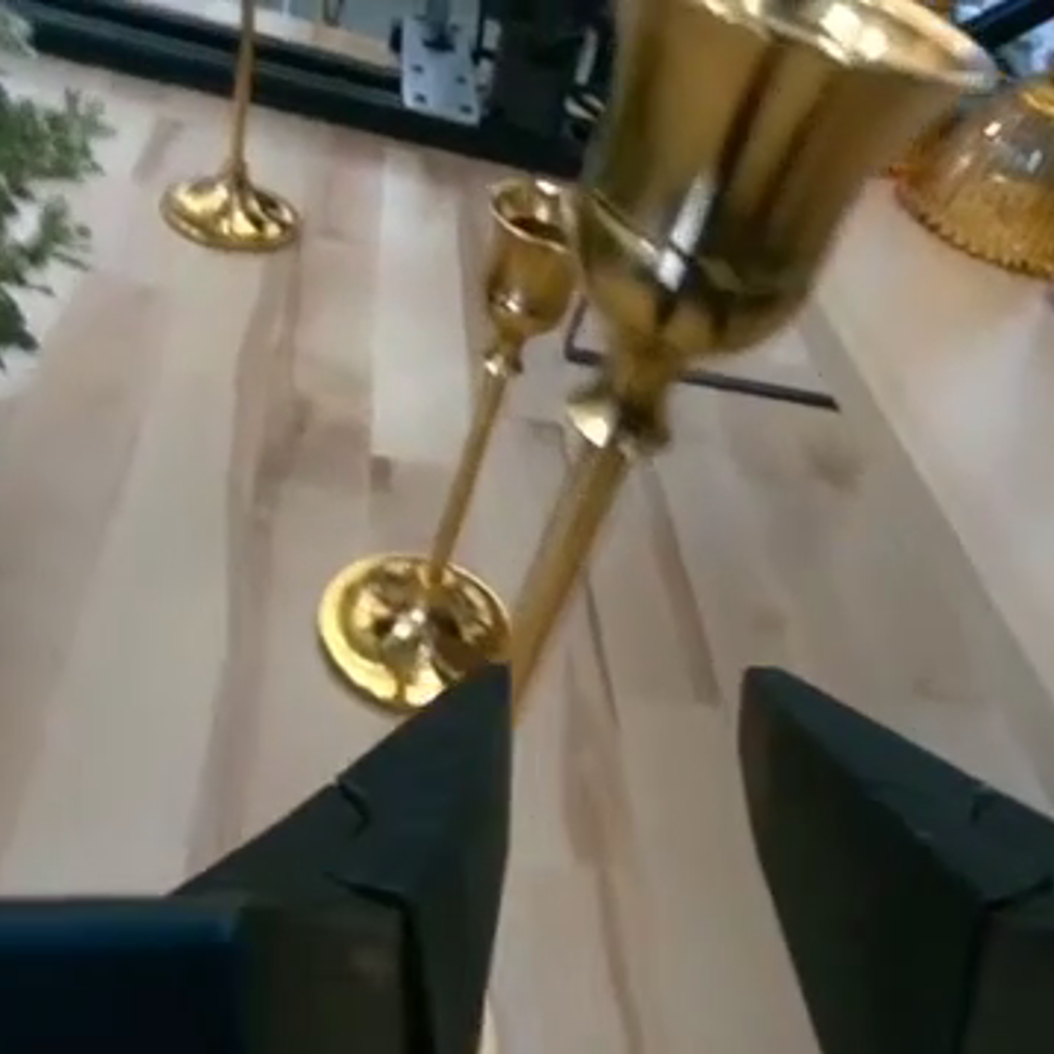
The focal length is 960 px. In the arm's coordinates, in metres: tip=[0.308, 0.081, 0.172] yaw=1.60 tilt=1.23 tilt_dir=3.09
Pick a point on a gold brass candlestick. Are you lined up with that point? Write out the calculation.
Gold brass candlestick: at (413, 622)
Spot straight below the gripper: (632, 705)
Gap right in the image ≈ -0.021 m
Gap up in the image ≈ 0.157 m
Image right, in the arm's axes = (cos(yaw), sin(yaw)) = (cos(1.60), sin(1.60)) = (-0.029, 1.000)
Image up, in the arm's axes = (-sin(yaw), cos(yaw)) = (-1.000, -0.029)
Move = gap right · image right + gap up · image up = -0.021 · (-0.029, 1.000) + 0.157 · (-1.000, -0.029) = (-0.156, -0.026) m
New position = tip + move = (0.308, 0.081) + (-0.156, -0.026) = (0.152, 0.055) m
Length of the move = √((-0.156)² + (-0.026)²) = 0.158 m
Lined up (within 0.02 m)? 0.158 ≥ 0.02, so no
